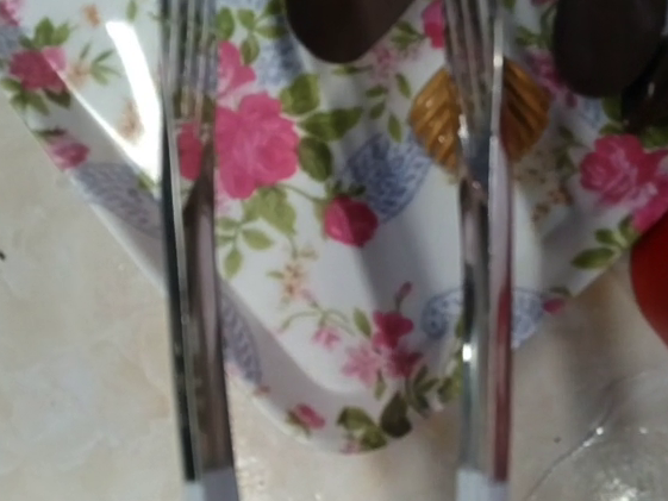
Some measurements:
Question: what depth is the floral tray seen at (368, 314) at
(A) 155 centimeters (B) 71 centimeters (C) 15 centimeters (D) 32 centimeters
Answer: C

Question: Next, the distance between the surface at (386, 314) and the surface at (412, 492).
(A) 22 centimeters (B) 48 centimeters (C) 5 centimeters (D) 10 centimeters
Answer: C

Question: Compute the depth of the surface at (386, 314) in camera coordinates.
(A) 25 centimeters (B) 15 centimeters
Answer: B

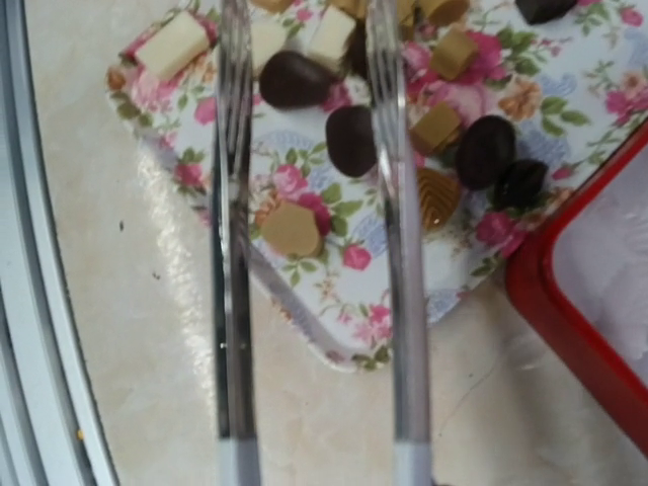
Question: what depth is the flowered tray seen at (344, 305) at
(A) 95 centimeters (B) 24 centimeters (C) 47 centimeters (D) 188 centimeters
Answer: B

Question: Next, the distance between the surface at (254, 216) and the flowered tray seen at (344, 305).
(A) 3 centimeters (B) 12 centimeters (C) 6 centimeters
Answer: C

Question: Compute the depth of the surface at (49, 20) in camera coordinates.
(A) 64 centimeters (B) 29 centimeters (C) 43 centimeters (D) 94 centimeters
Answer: B

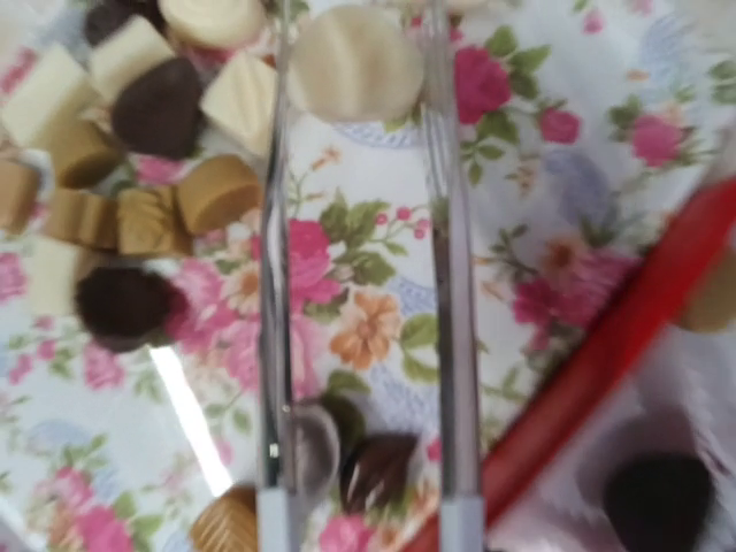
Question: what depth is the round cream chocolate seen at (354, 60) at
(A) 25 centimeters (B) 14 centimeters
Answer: B

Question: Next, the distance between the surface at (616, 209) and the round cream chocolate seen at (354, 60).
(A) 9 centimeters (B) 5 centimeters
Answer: A

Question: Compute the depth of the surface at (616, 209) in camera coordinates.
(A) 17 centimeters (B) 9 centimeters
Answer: A

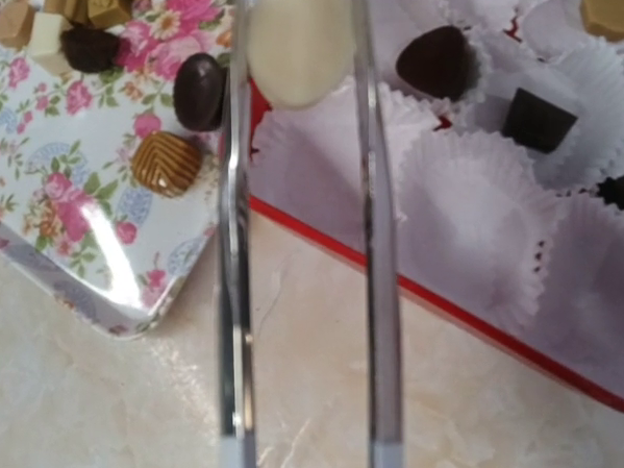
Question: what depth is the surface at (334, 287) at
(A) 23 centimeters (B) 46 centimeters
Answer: A

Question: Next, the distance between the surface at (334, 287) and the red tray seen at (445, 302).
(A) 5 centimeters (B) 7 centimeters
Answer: B

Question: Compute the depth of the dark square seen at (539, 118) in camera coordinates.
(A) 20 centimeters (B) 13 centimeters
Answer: A

